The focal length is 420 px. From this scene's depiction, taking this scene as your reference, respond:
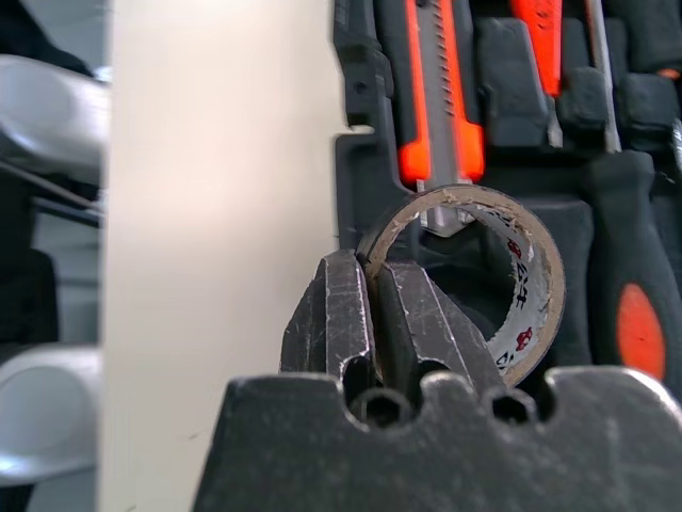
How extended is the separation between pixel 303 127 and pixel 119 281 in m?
0.09

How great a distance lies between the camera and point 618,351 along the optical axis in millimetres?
125

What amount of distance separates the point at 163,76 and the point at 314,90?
0.213ft

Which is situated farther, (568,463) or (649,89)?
(649,89)

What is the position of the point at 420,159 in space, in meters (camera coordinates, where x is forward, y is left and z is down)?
(0.142, -0.028, -0.032)

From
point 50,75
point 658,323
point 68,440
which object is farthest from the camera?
point 50,75

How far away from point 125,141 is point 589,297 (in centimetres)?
18.0

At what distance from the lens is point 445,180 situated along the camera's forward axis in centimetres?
14.1

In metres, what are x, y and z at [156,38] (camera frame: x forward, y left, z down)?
(0.182, 0.078, -0.093)

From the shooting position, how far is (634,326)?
0.12 meters

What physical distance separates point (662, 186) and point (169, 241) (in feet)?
0.57

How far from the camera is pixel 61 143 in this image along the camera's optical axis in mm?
347

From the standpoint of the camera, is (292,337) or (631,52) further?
(631,52)

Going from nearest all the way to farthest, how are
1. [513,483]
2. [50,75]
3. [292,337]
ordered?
[513,483]
[292,337]
[50,75]

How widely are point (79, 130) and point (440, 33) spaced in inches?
12.35

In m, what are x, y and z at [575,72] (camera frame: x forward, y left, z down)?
(0.144, -0.082, -0.062)

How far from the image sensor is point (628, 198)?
12.9cm

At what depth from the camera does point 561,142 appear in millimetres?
143

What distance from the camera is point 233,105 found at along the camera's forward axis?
17.2 cm

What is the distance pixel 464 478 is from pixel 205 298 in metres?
0.12

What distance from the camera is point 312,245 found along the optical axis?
0.510ft

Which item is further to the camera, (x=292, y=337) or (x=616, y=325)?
(x=616, y=325)

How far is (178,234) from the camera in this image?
0.16 meters
